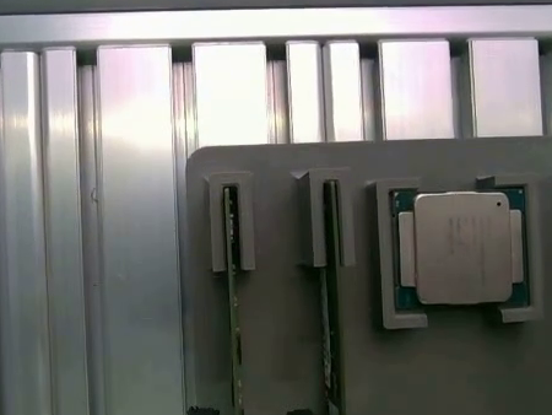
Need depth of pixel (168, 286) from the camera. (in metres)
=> 0.195
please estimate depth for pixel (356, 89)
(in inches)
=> 8.5
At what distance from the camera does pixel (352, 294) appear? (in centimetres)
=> 19.6
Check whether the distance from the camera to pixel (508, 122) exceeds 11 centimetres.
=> Yes
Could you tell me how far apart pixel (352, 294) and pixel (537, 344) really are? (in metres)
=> 0.082
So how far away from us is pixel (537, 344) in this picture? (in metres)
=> 0.207
